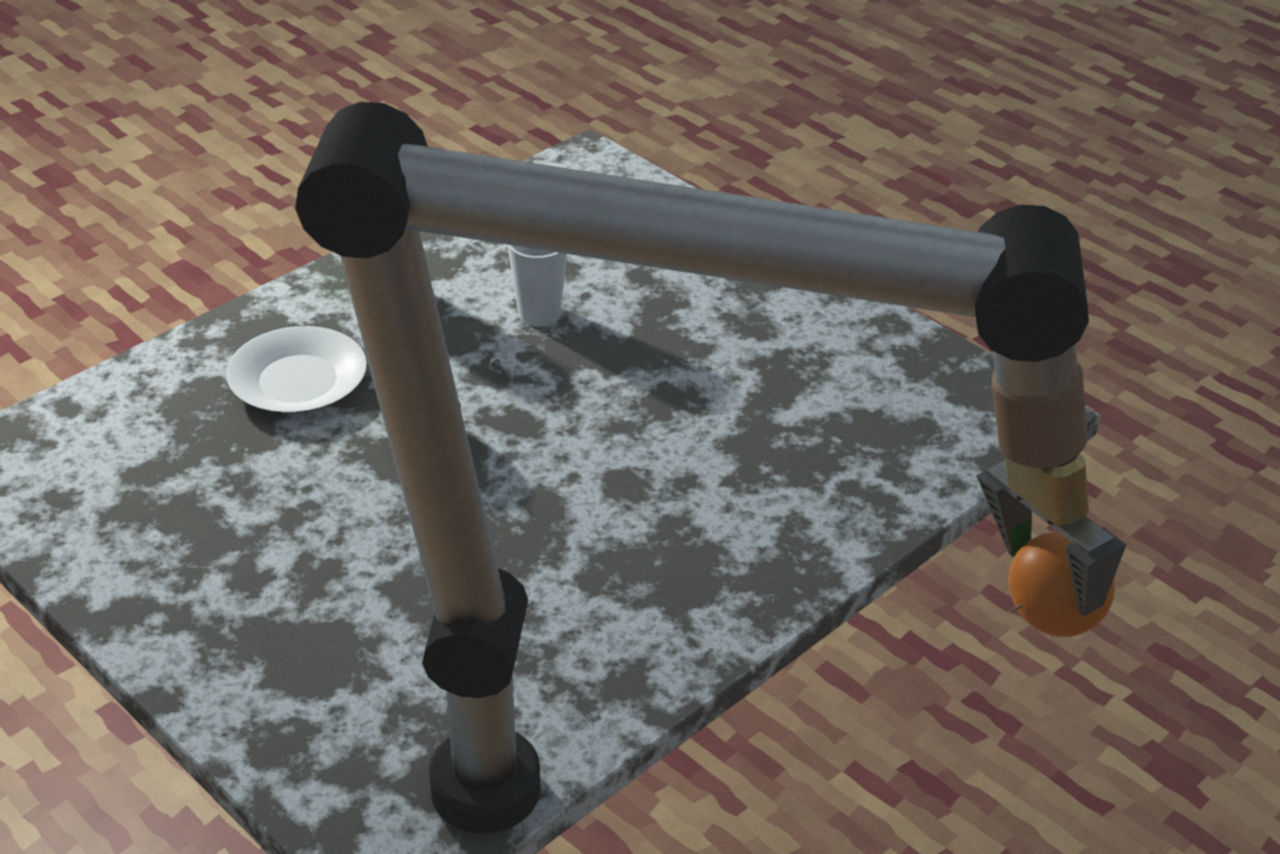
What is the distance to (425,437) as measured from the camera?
1268 mm

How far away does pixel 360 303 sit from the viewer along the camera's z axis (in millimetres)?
1206

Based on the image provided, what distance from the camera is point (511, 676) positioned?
4.572 feet

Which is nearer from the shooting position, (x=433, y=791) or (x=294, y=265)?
(x=433, y=791)

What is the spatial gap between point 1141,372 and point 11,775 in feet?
6.795

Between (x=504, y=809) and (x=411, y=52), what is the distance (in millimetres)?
3117

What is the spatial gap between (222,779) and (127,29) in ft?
10.612

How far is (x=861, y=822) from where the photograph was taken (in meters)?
2.655

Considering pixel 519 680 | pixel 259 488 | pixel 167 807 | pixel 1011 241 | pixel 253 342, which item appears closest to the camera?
pixel 1011 241

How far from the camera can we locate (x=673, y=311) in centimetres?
205.8

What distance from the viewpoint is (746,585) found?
5.682 ft

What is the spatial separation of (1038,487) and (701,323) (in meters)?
0.828

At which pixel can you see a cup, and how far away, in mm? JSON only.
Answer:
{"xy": [538, 284], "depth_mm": 1990}

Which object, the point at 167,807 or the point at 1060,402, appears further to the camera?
the point at 167,807

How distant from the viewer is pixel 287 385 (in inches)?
76.48

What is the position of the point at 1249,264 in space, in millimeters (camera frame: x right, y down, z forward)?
(1213, -323, 3733)

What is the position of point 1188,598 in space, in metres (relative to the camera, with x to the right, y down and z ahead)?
(0.880, 0.275, 3.008)

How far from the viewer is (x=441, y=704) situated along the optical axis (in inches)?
63.58
